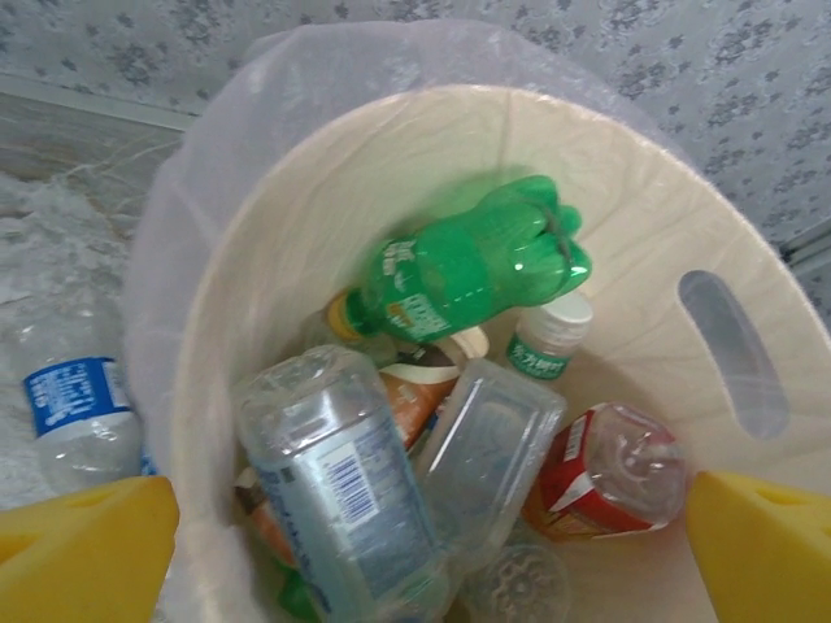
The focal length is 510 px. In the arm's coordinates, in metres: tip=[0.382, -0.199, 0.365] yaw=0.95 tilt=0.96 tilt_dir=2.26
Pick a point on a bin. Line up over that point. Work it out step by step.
Bin: pixel (708, 338)
Spot straight below the gripper: (321, 535)
Error right in the picture ≈ 0.183 m
Error up in the picture ≈ 0.094 m
Picture right, in the arm's axes = (cos(yaw), sin(yaw)) = (cos(0.95), sin(0.95)) = (0.582, 0.813)
Picture up, in the arm's axes = (-sin(yaw), cos(yaw)) = (-0.813, 0.582)
Move = error right · picture right + error up · picture up = 0.183 · (0.582, 0.813) + 0.094 · (-0.813, 0.582) = (0.030, 0.203) m
New position = tip + move = (0.382, -0.199) + (0.030, 0.203) = (0.412, 0.004) m
Length of the move = √(0.030² + 0.203²) = 0.205 m
Lined up to begin with (within 0.02 m)? 0.205 ≥ 0.02, so no
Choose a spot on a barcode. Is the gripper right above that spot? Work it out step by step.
Barcode: pixel (344, 473)
Spot straight below the gripper: (321, 535)
Error right in the picture ≈ 0.005 m
Error up in the picture ≈ 0.022 m
Picture right, in the arm's axes = (cos(yaw), sin(yaw)) = (cos(0.95), sin(0.95)) = (0.582, 0.813)
Picture up, in the arm's axes = (-sin(yaw), cos(yaw)) = (-0.813, 0.582)
Move = error right · picture right + error up · picture up = 0.005 · (0.582, 0.813) + 0.022 · (-0.813, 0.582) = (-0.015, 0.017) m
New position = tip + move = (0.382, -0.199) + (-0.015, 0.017) = (0.367, -0.182) m
Length of the move = √((-0.015)² + 0.017²) = 0.023 m
Lined up (within 0.02 m)? 0.023 ≥ 0.02, so no
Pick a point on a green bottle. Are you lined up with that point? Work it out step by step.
Green bottle: pixel (491, 258)
Spot straight below the gripper: (321, 535)
Error right in the picture ≈ 0.065 m
Error up in the picture ≈ 0.121 m
Picture right, in the arm's axes = (cos(yaw), sin(yaw)) = (cos(0.95), sin(0.95)) = (0.582, 0.813)
Picture up, in the arm's axes = (-sin(yaw), cos(yaw)) = (-0.813, 0.582)
Move = error right · picture right + error up · picture up = 0.065 · (0.582, 0.813) + 0.121 · (-0.813, 0.582) = (-0.061, 0.123) m
New position = tip + move = (0.382, -0.199) + (-0.061, 0.123) = (0.321, -0.076) m
Length of the move = √((-0.061)² + 0.123²) = 0.137 m
Lined up (within 0.02 m)? 0.137 ≥ 0.02, so no
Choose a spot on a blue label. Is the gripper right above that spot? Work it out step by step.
Blue label: pixel (75, 390)
Spot straight below the gripper: (321, 535)
Error right in the picture ≈ -0.143 m
Error up in the picture ≈ 0.092 m
Picture right, in the arm's axes = (cos(yaw), sin(yaw)) = (cos(0.95), sin(0.95)) = (0.582, 0.813)
Picture up, in the arm's axes = (-sin(yaw), cos(yaw)) = (-0.813, 0.582)
Move = error right · picture right + error up · picture up = -0.143 · (0.582, 0.813) + 0.092 · (-0.813, 0.582) = (-0.158, -0.063) m
New position = tip + move = (0.382, -0.199) + (-0.158, -0.063) = (0.224, -0.262) m
Length of the move = √((-0.158)² + (-0.063)²) = 0.170 m
Lined up (within 0.02 m)? 0.170 ≥ 0.02, so no
